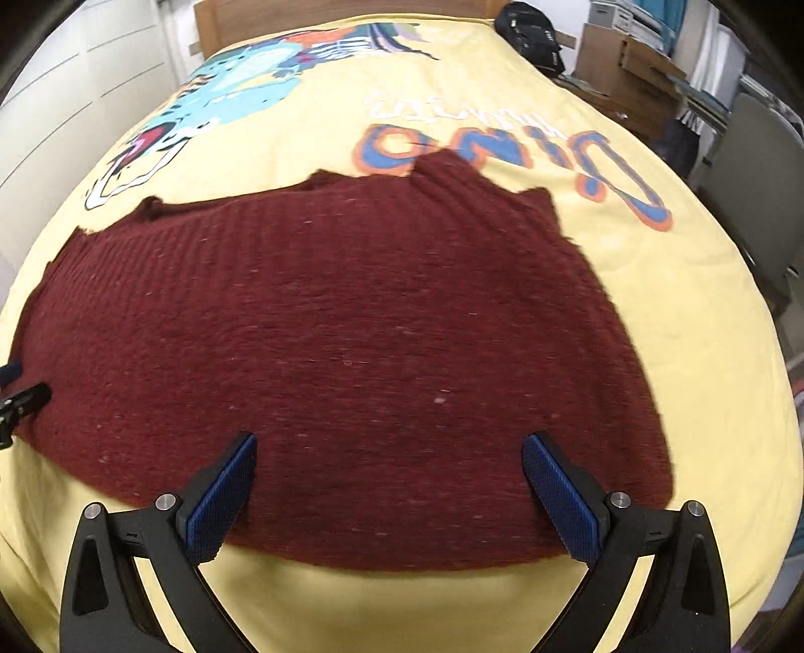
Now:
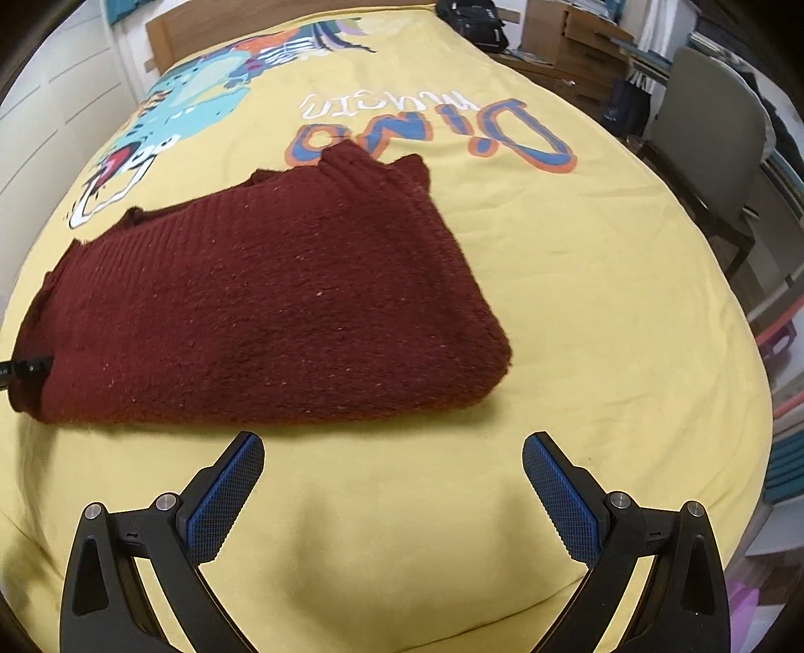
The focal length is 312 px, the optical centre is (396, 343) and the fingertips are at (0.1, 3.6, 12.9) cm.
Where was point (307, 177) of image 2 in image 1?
[396, 192]
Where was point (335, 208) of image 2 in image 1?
[449, 249]
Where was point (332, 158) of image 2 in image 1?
[432, 171]
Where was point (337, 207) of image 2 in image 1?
[451, 247]
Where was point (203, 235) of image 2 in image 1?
[240, 259]
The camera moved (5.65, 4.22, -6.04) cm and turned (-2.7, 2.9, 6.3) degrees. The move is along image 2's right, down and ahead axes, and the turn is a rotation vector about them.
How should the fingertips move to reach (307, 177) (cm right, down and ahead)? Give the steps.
Same point in image 1: (396, 192)
Lens distortion: too large to triangulate
Depth by eye: about 22.3 cm
Right of the camera: about -7.4 cm
Down from the camera: about -13.7 cm
From the fingertips = (right, down, depth) - fingertips = (-7.4, -13.7, 22.3) - (0.1, 3.6, 12.9) = (-7.5, -17.3, 9.4) cm
Is that point where the fingertips would close? no
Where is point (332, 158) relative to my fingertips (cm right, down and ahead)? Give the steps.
Same point in image 1: (432, 171)
Lens distortion: too large to triangulate
Depth by eye: about 22.4 cm
Right of the camera: about -5.3 cm
Down from the camera: about -15.5 cm
From the fingertips = (right, down, depth) - fingertips = (-5.3, -15.5, 22.4) - (0.1, 3.6, 12.9) = (-5.4, -19.1, 9.5) cm
Is that point where the fingertips would close? no
